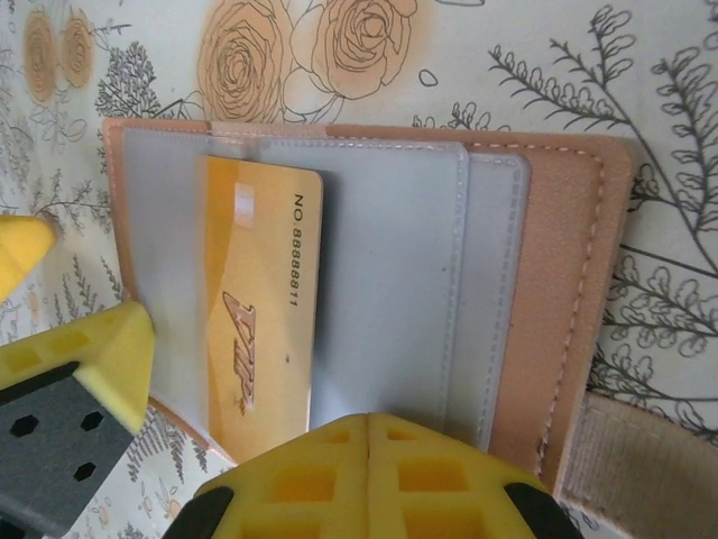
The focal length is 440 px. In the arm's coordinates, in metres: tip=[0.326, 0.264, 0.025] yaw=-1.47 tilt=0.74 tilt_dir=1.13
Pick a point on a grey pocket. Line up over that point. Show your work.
Grey pocket: at (387, 282)
Spot straight below the gripper: (394, 419)
Offset right in the picture ~ 0.003 m
Offset up in the picture ~ 0.033 m
Picture right, in the arm's axes = (cos(yaw), sin(yaw)) = (cos(-1.47), sin(-1.47)) = (0.101, -0.995)
Picture up, in the arm's axes = (-sin(yaw), cos(yaw)) = (0.995, 0.101)
Move = offset right * picture right + offset up * picture up = 0.003 * (0.101, -0.995) + 0.033 * (0.995, 0.101) = (0.033, 0.000) m
Target = tip + move = (0.326, 0.264) + (0.033, 0.000) = (0.359, 0.264) m
Distance to move = sqrt(0.033**2 + 0.000**2) = 0.033 m
Lined up already (within 0.02 m)? 0.033 >= 0.02, so no
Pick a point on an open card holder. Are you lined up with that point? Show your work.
Open card holder: at (572, 282)
Spot straight below the gripper: (394, 419)
Offset right in the picture ~ 0.039 m
Offset up in the picture ~ 0.034 m
Picture right, in the arm's axes = (cos(yaw), sin(yaw)) = (cos(-1.47), sin(-1.47)) = (0.101, -0.995)
Picture up, in the arm's axes = (-sin(yaw), cos(yaw)) = (0.995, 0.101)
Move = offset right * picture right + offset up * picture up = 0.039 * (0.101, -0.995) + 0.034 * (0.995, 0.101) = (0.038, -0.035) m
Target = tip + move = (0.326, 0.264) + (0.038, -0.035) = (0.364, 0.229) m
Distance to move = sqrt(0.038**2 + (-0.035)**2) = 0.052 m
Lined up (within 0.02 m)? 0.052 >= 0.02, so no
